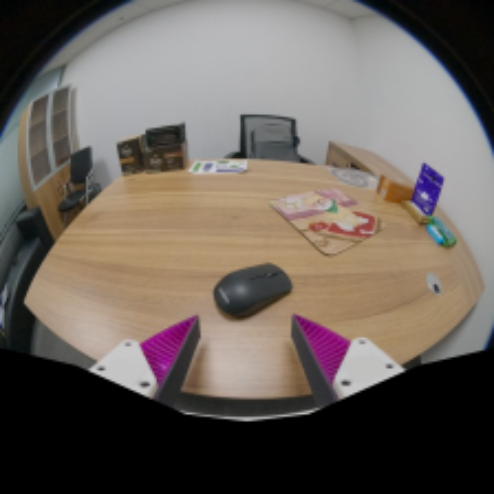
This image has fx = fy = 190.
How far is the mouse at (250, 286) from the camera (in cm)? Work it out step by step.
Physical size ≈ 5.7 cm
Endpoints: (242, 269), (262, 309)
Size in pixels = sqrt((262 - 242)^2 + (309 - 269)^2) = 45 px
Distance from the camera = focal length * physical size / size in pixels = 190 * 5.7 / 45 = 24.1 cm
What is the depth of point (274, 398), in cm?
16.1
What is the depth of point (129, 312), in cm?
22.8
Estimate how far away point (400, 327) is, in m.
0.209
